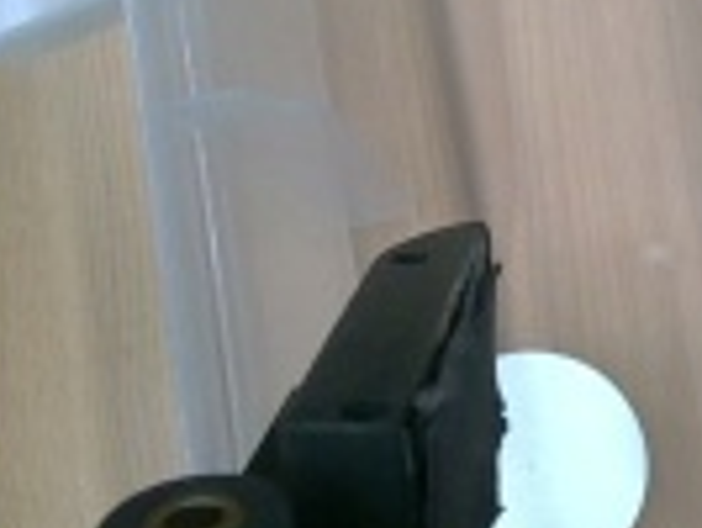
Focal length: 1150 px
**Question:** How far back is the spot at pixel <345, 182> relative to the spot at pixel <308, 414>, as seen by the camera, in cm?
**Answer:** roughly 19.1 cm

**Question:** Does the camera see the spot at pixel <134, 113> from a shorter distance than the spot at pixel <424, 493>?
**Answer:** no

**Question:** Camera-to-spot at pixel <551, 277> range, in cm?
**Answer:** roughly 25.4 cm

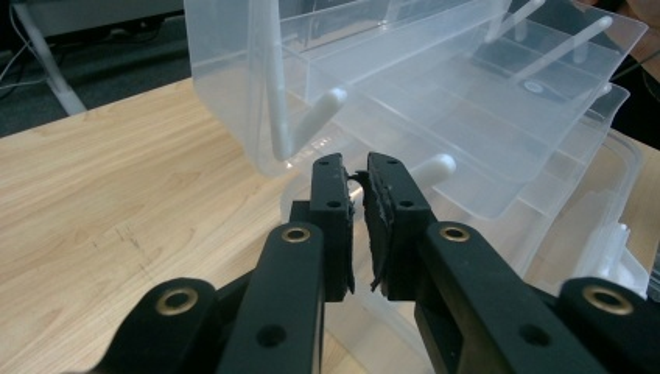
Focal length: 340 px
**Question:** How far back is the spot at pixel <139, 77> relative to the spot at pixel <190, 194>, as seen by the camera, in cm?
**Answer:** roughly 125.2 cm

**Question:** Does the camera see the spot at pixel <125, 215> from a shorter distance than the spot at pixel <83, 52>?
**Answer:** yes

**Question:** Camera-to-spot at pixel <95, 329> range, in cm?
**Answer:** roughly 25.3 cm

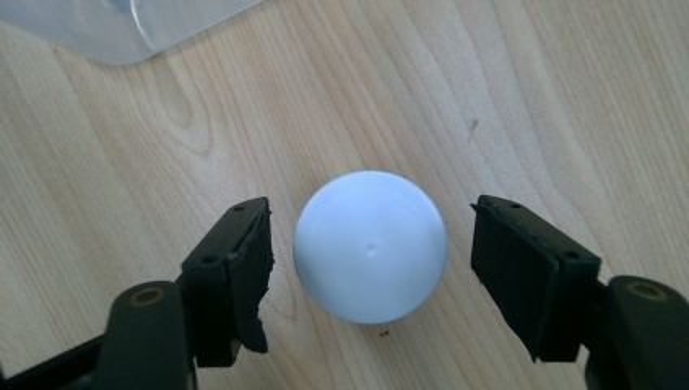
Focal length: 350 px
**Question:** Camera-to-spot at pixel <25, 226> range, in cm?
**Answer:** roughly 14.1 cm

